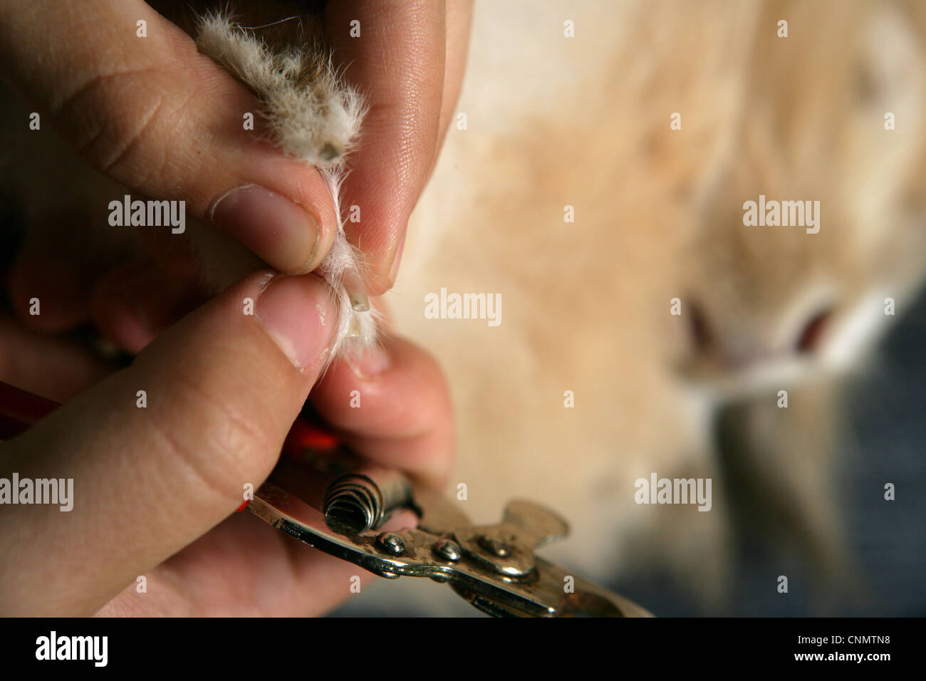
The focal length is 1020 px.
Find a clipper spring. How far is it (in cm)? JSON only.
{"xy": [364, 498], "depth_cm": 13.6}
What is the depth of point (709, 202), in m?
0.200
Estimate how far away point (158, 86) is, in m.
0.119
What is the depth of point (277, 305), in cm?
12.7
